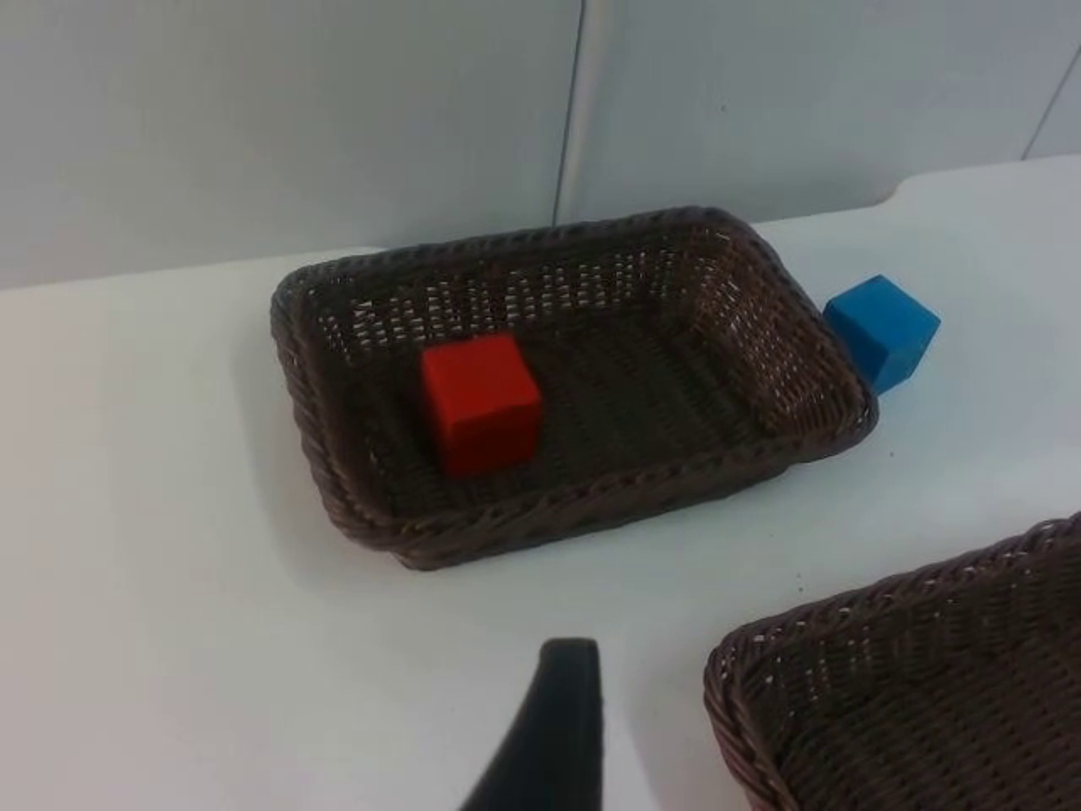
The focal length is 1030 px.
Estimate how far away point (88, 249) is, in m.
0.625
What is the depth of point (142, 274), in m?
0.649
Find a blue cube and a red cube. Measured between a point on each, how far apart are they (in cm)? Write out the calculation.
Blue cube: pixel (887, 330), depth ≈ 61.3 cm
Red cube: pixel (482, 396), depth ≈ 52.0 cm
Difference in the image plane ≈ 23.7 cm
Depth difference = 61.3 - 52.0 = 9.3 cm
Straight-line distance = sqrt(difference in the image plane^2 + depth difference^2) = sqrt(23.7^2 + 9.3^2) = 25.5 cm
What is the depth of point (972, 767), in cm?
47.9
